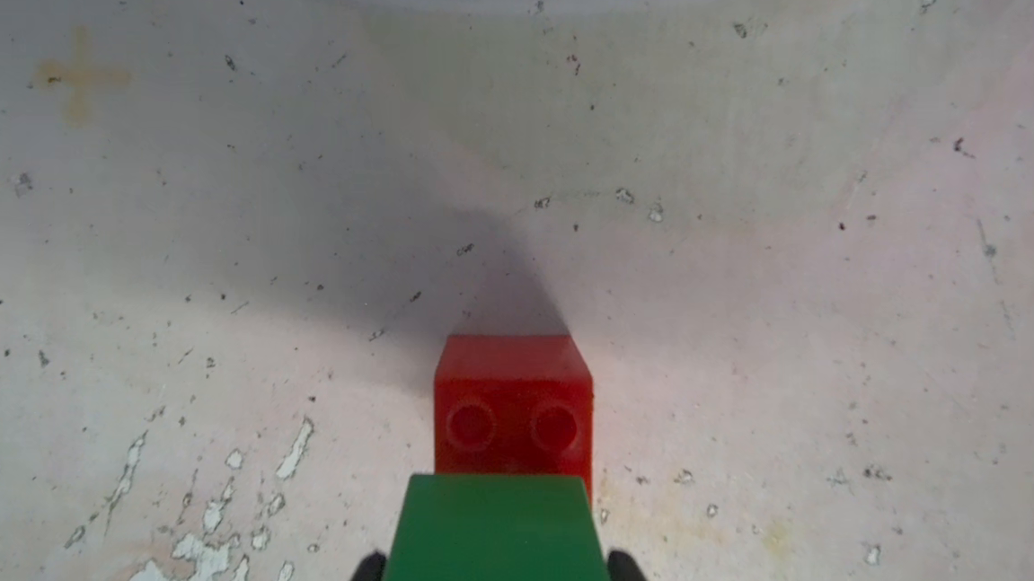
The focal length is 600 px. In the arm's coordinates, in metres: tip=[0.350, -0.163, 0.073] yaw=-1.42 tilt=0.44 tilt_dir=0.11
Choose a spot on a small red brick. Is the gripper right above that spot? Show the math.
Small red brick: at (513, 407)
Spot straight below the gripper: (496, 561)
Error right in the image ≈ 0.004 m
Error up in the image ≈ 0.017 m
Image right, in the arm's axes = (cos(yaw), sin(yaw)) = (cos(-1.42), sin(-1.42)) = (0.150, -0.989)
Image up, in the arm's axes = (-sin(yaw), cos(yaw)) = (0.989, 0.150)
Move = error right * image right + error up * image up = 0.004 * (0.150, -0.989) + 0.017 * (0.989, 0.150) = (0.017, -0.001) m
New position = tip + move = (0.350, -0.163) + (0.017, -0.001) = (0.367, -0.164) m
Length of the move = sqrt(0.017^2 + (-0.001)^2) = 0.017 m
Lined up (within 0.02 m)? 0.017 < 0.02, so yes
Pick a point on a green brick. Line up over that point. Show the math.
Green brick: at (496, 566)
Spot straight below the gripper: (496, 561)
Error right in the image ≈ 0.000 m
Error up in the image ≈ 0.008 m
Image right, in the arm's axes = (cos(yaw), sin(yaw)) = (cos(-1.42), sin(-1.42)) = (0.150, -0.989)
Image up, in the arm's axes = (-sin(yaw), cos(yaw)) = (0.989, 0.150)
Move = error right * image right + error up * image up = 0.000 * (0.150, -0.989) + 0.008 * (0.989, 0.150) = (0.008, 0.001) m
New position = tip + move = (0.350, -0.163) + (0.008, 0.001) = (0.358, -0.162) m
Length of the move = sqrt(0.008^2 + 0.001^2) = 0.008 m
Lined up before the move (within 0.02 m)? 0.008 < 0.02, so yes
